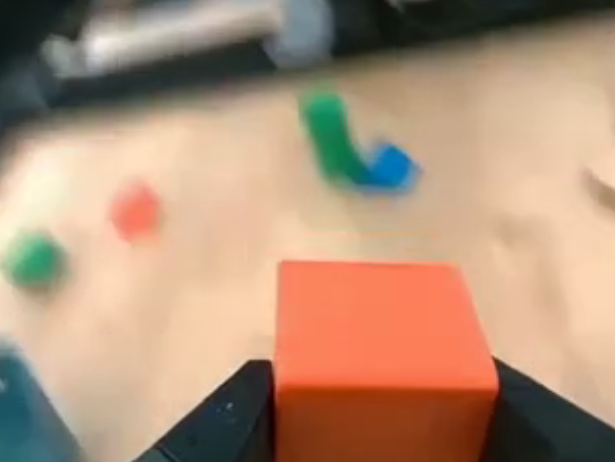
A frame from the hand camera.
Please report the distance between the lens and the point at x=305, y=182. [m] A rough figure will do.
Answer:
About 0.49 meters from the camera.
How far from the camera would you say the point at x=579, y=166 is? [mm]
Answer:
Roughly 426 millimeters.
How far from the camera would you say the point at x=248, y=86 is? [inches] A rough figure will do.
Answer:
The depth is 24 inches.
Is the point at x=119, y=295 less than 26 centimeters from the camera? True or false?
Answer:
False
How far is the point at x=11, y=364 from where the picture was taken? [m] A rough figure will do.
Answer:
Its depth is about 0.34 meters.
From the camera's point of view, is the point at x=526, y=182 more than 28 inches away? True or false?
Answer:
False
